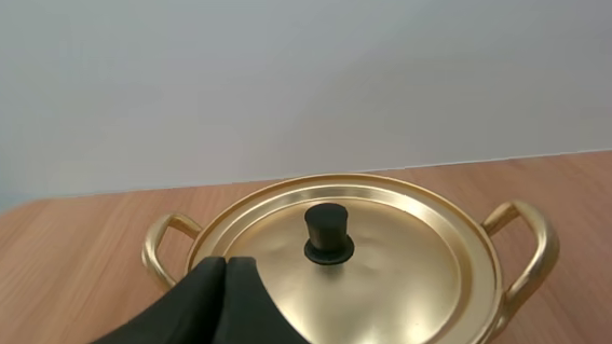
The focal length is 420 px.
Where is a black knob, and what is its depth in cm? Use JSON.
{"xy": [329, 245], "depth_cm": 21.9}
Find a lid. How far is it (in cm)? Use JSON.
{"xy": [382, 274], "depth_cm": 21.2}
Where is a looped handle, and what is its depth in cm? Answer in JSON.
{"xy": [174, 220], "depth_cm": 25.1}
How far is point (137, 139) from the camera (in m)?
0.424
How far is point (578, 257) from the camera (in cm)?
29.3
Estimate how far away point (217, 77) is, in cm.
38.7
